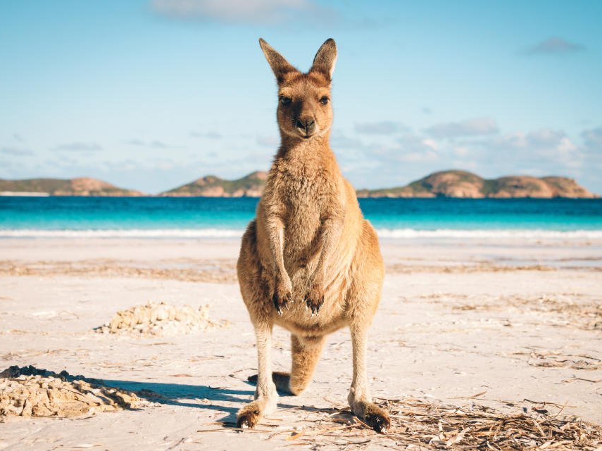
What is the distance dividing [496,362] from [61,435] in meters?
3.49

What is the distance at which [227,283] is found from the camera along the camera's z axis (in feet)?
32.9

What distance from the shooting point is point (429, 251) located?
56.5ft

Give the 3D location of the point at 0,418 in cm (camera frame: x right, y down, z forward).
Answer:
(-179, 115, 331)

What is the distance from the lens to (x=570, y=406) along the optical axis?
12.1ft

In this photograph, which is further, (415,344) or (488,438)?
(415,344)

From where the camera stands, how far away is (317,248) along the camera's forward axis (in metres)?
3.49

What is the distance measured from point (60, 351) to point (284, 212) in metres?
2.97

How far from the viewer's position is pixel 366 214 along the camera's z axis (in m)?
53.2

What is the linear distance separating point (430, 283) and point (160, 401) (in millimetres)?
6963

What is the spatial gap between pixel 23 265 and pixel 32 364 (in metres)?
8.72

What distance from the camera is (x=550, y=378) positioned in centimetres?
435

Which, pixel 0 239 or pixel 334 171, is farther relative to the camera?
pixel 0 239

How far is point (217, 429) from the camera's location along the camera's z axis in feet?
10.7

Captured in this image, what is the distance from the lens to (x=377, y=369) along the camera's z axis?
15.2 feet

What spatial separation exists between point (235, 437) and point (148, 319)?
3.21 meters

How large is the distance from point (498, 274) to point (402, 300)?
4.15m

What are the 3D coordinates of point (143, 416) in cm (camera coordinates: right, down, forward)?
(-98, 119, 345)

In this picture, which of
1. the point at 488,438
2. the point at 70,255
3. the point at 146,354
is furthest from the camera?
the point at 70,255

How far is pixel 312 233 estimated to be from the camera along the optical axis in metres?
3.48

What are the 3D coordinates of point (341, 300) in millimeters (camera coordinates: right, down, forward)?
(257, 477, 3514)

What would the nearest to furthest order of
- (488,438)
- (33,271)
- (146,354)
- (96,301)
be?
(488,438) < (146,354) < (96,301) < (33,271)

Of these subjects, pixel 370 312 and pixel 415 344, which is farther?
pixel 415 344
